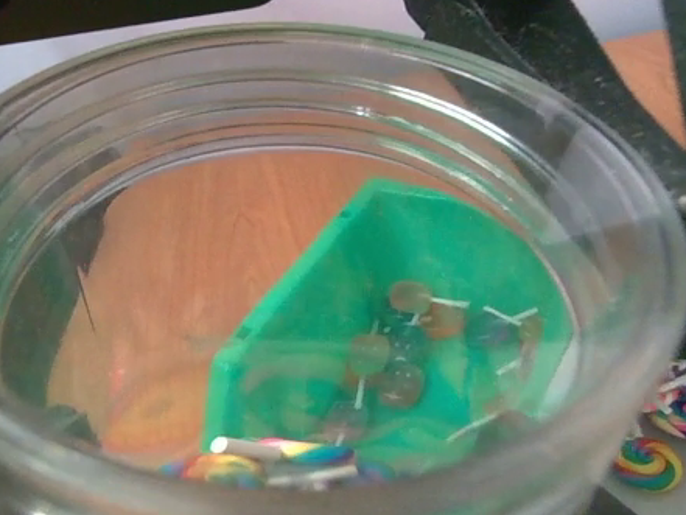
Input: What's the camera depth reading for the point at (269, 16)?
Output: 61.6 cm.
Input: Compute the depth of the point at (665, 108) in camera coordinates.
Output: Somewhere near 51.1 cm.
Input: What's the z-distance of the point at (652, 56) from the camera?
Output: Maybe 59.3 cm.
Input: Would you say the point at (641, 36) sits under 100 cm away from the camera?
Output: Yep
Input: If you measured straight from the point at (652, 56) to the point at (269, 16) with a ruler, what would you get?
Output: About 37.1 cm, straight-line.
